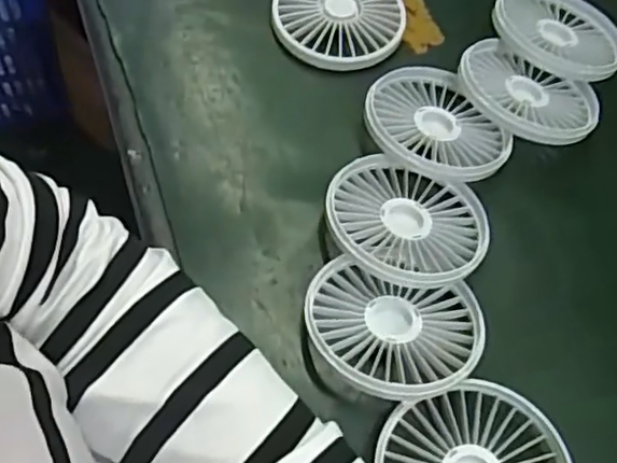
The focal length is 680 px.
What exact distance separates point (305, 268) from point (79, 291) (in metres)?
0.14

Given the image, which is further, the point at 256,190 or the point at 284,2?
the point at 284,2

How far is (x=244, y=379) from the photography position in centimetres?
27.4

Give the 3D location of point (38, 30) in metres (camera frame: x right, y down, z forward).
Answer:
(-0.421, -0.313, 1.037)

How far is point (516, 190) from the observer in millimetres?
415

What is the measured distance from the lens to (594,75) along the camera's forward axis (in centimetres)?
43.8

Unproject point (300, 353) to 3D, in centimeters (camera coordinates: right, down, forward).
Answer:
(-0.4, 6.3, 34.9)

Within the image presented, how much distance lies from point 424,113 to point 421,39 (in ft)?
0.25

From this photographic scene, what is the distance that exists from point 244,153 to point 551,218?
0.19m

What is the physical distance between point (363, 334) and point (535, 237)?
13.6cm

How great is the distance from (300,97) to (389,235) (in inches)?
4.67

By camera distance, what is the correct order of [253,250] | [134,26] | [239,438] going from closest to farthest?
[239,438] < [253,250] < [134,26]

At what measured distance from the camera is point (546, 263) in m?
0.41

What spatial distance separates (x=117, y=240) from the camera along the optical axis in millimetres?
286

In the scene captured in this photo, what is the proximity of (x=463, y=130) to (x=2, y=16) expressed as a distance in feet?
2.82

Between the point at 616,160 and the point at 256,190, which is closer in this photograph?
the point at 256,190

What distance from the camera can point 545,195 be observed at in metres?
0.42

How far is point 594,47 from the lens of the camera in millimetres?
456

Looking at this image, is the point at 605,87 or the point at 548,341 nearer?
the point at 548,341

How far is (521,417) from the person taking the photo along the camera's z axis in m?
0.33

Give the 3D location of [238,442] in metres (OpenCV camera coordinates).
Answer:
(-0.027, 0.080, 0.256)

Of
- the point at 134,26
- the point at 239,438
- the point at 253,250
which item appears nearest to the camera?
the point at 239,438

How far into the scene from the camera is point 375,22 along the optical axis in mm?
449
